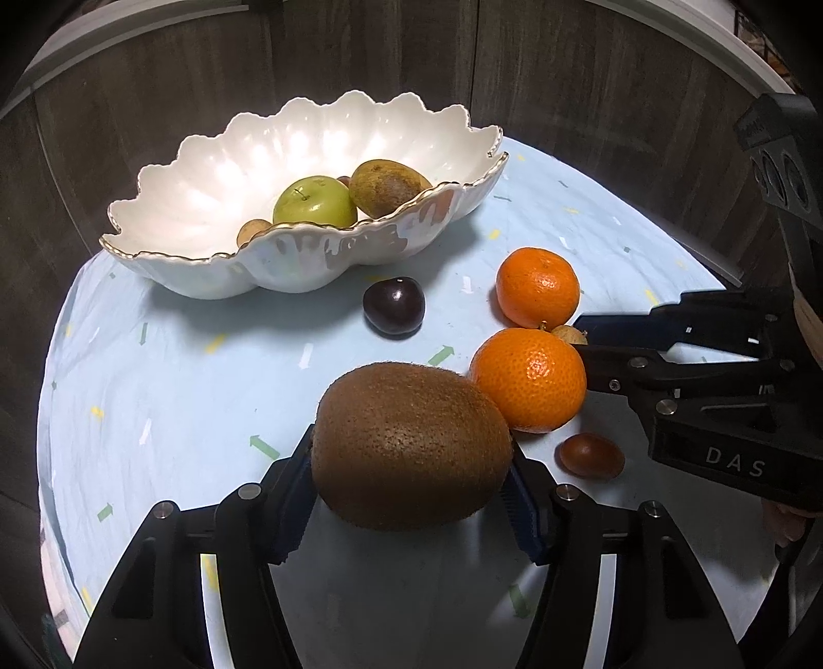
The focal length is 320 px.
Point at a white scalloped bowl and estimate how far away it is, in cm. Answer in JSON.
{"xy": [175, 235], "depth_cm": 17.7}
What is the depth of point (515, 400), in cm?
10.0
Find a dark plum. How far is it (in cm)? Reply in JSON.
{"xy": [392, 303], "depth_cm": 14.2}
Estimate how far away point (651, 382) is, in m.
0.080
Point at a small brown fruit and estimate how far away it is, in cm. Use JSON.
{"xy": [587, 456], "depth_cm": 10.5}
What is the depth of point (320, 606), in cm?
8.2
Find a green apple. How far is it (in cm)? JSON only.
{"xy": [312, 198], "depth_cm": 14.5}
